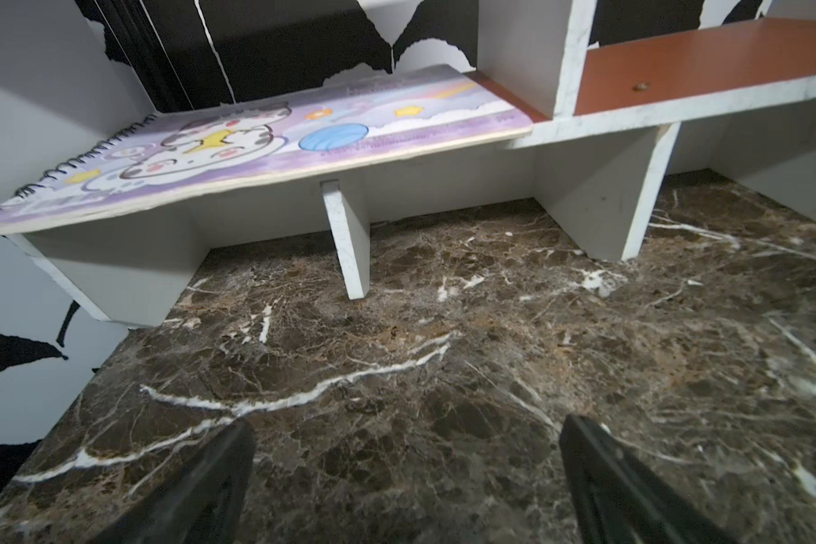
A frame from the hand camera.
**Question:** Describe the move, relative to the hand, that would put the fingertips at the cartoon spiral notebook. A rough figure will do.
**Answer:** Left by 0.01 meters / up by 0.08 meters / forward by 0.13 meters

